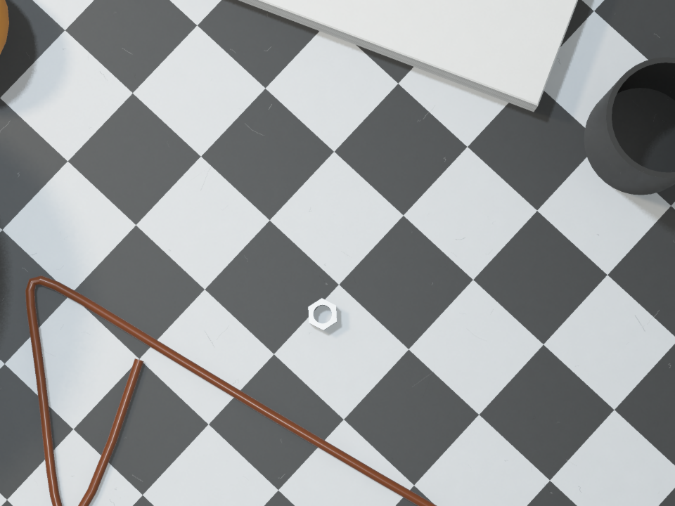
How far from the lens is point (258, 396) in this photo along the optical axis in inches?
34.34

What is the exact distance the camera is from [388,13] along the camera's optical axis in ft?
2.850

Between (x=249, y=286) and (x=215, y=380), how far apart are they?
0.058 meters

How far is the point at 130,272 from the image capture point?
87.9 cm

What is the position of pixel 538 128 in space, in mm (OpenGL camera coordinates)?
(119, 74, -884)

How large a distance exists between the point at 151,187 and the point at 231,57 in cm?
9.1

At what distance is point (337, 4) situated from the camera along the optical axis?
2.852 feet

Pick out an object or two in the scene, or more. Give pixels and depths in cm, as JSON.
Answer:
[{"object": "nut", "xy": [318, 304], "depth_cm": 86.8}]

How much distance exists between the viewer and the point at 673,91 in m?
0.866

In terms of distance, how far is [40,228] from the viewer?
0.881 metres

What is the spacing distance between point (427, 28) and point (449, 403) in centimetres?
21.8

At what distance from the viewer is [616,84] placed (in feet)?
2.659

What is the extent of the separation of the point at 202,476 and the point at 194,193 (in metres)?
0.165

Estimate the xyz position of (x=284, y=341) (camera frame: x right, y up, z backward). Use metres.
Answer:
(-0.031, -0.052, -0.875)

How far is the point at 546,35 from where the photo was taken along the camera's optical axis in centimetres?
86.7
